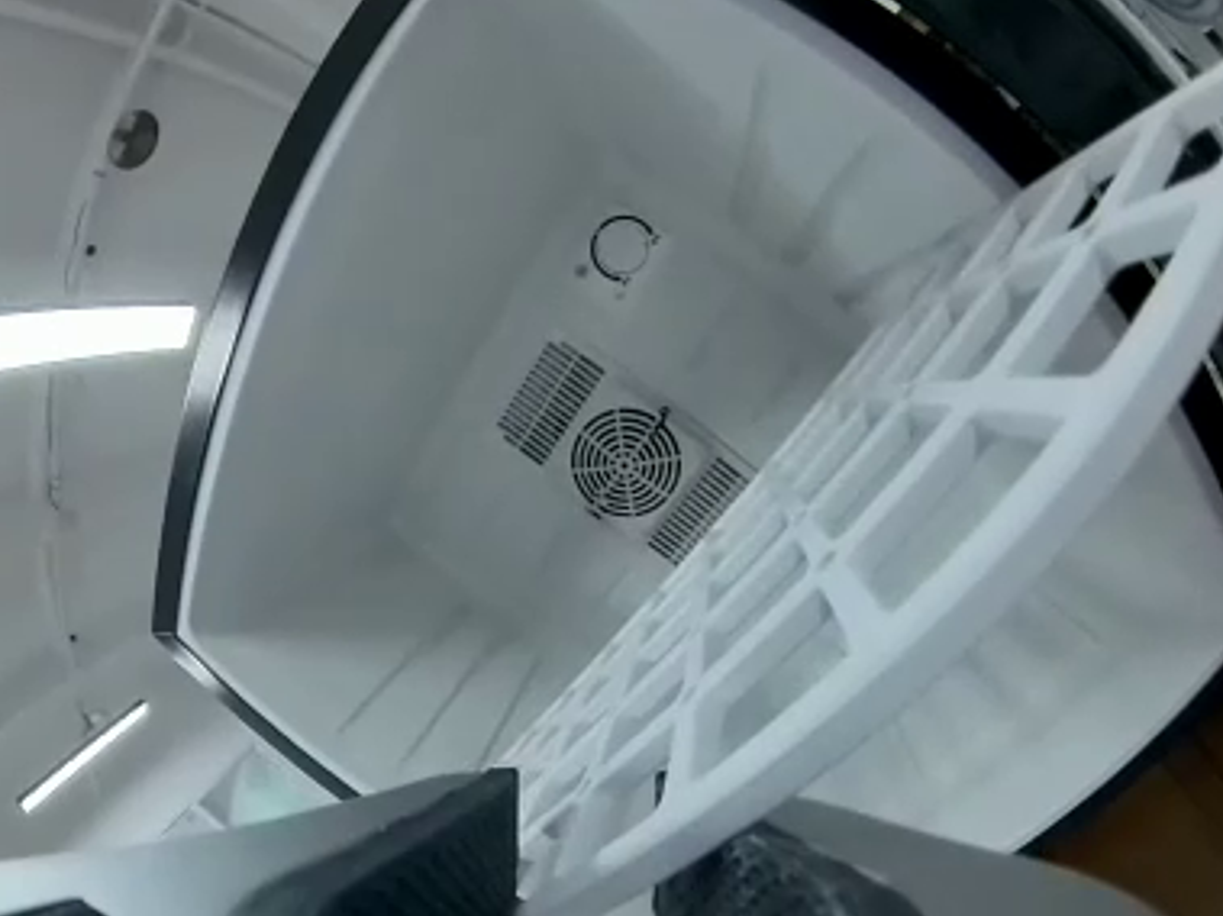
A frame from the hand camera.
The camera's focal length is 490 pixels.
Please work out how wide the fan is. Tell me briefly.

The width of the fan is 80mm.

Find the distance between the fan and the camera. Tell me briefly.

From the viewpoint of this photo, the fan is 347mm away.

